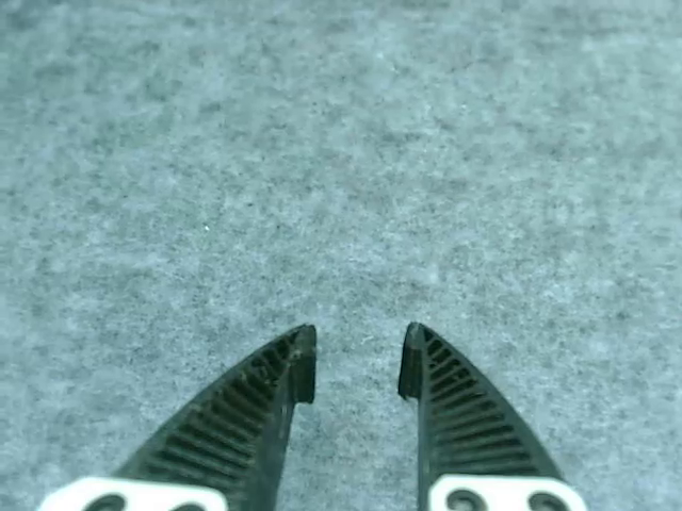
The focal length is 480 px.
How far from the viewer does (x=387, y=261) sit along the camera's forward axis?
5.94 inches

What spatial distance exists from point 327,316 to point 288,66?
0.09 metres

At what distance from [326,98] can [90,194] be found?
8.2 cm

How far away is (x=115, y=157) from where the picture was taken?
157 mm

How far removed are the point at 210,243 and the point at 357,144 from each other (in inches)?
2.25

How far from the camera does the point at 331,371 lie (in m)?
0.14

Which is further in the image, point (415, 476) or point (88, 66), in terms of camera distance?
point (88, 66)

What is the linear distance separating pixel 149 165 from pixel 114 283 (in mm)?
39

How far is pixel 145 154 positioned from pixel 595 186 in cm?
14.6

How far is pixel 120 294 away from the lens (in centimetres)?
14.9

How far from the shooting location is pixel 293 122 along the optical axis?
159 mm

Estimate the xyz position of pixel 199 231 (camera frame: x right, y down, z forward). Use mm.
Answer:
(-49, -8, 152)

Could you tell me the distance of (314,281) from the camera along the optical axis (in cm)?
15.0

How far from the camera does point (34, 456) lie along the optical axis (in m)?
0.14

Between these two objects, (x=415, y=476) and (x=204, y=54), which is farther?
(x=204, y=54)

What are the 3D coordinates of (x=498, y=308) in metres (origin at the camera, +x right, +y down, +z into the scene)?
(0.045, 0.016, 0.149)

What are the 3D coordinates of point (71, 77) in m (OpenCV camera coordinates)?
(-0.094, -0.060, 0.161)

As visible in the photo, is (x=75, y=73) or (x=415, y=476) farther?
(x=75, y=73)

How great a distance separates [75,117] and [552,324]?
0.17 meters

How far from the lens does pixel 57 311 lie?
5.84 inches

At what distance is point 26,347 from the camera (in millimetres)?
146
